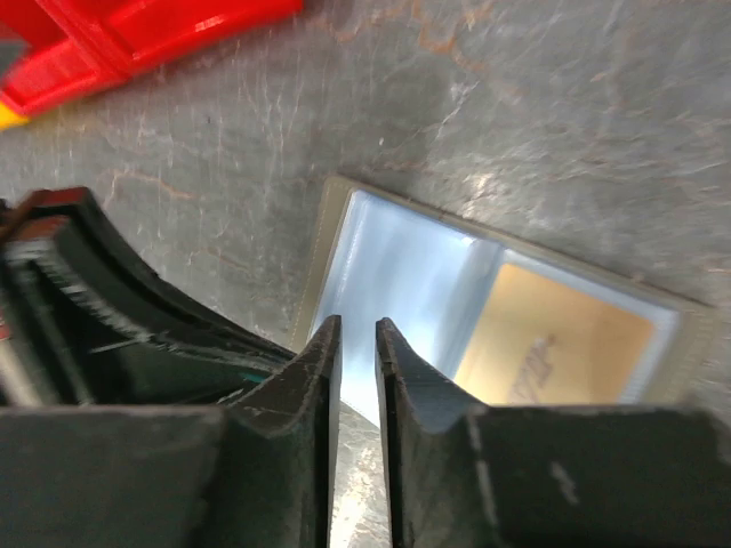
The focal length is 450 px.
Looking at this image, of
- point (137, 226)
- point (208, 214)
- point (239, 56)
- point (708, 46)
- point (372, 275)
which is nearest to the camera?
point (708, 46)

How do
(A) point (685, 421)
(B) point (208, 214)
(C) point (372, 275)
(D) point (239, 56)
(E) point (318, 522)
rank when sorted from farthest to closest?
1. (B) point (208, 214)
2. (D) point (239, 56)
3. (C) point (372, 275)
4. (E) point (318, 522)
5. (A) point (685, 421)

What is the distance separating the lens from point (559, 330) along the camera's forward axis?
0.537ft

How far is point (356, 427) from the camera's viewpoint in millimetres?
224

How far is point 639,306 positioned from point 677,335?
0.015 m

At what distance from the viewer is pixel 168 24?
0.207 meters

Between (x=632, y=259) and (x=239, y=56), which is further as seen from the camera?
(x=239, y=56)

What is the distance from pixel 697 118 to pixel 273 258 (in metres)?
0.188

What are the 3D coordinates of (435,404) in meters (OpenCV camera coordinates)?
(0.013, 0.023, 0.079)

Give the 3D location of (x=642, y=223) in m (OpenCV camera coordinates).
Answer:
(0.096, -0.018, 0.152)

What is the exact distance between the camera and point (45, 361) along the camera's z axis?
11.6 centimetres

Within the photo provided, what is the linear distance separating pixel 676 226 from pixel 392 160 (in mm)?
110

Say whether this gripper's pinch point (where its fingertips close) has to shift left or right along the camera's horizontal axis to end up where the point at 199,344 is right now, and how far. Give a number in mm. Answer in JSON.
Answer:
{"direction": "left", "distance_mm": 53}

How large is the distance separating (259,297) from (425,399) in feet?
0.591

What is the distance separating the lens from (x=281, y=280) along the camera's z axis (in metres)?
0.239

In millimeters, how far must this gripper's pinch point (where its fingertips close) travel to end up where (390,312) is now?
49

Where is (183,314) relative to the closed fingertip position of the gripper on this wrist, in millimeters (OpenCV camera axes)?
(-63, -4, 11)

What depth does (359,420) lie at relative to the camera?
0.223 metres

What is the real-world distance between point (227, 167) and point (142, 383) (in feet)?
0.451

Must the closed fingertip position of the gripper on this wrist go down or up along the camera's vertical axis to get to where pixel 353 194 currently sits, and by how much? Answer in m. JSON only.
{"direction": "up", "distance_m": 0.055}

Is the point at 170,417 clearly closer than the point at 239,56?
Yes

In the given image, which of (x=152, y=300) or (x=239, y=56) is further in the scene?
(x=239, y=56)

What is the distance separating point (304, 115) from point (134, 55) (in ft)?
0.315

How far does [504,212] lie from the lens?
17.6 centimetres

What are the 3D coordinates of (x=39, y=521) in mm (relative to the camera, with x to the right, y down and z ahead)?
(-22, 16, 30)

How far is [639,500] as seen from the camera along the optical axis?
0.100 ft

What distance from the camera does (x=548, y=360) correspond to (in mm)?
166
